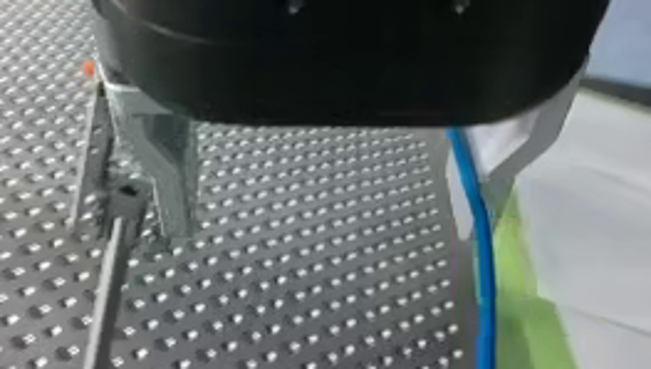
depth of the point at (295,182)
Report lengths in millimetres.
508

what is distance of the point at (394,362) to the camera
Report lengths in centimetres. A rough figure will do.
39

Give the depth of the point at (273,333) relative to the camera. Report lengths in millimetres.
383

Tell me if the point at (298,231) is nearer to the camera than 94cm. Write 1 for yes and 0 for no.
1

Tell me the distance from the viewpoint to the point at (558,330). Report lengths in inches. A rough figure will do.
18

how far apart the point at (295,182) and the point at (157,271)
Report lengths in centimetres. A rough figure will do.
14

